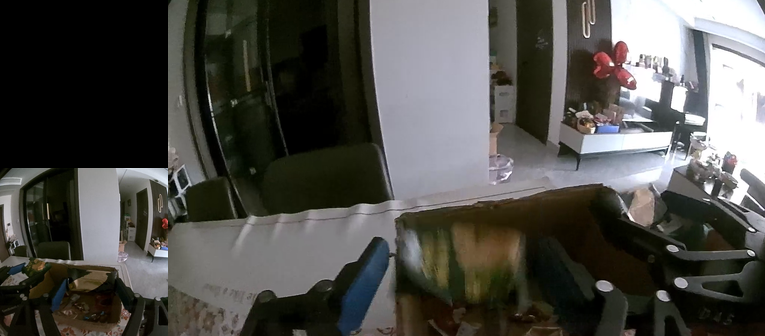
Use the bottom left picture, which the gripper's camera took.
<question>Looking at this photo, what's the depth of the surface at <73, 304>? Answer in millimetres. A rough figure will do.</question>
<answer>Approx. 233 mm.</answer>
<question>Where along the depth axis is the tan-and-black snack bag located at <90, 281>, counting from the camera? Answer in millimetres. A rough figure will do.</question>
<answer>Approx. 103 mm.</answer>
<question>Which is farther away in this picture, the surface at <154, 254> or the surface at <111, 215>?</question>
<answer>The surface at <154, 254>.</answer>
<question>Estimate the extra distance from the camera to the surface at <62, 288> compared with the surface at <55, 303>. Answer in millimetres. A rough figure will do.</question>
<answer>Approx. 24 mm.</answer>
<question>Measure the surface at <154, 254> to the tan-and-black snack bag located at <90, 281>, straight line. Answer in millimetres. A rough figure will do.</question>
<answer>Approx. 2095 mm.</answer>
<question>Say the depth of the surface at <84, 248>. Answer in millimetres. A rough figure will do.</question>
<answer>Approx. 1343 mm.</answer>
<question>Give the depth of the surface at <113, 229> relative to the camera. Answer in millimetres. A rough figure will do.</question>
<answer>Approx. 1101 mm.</answer>
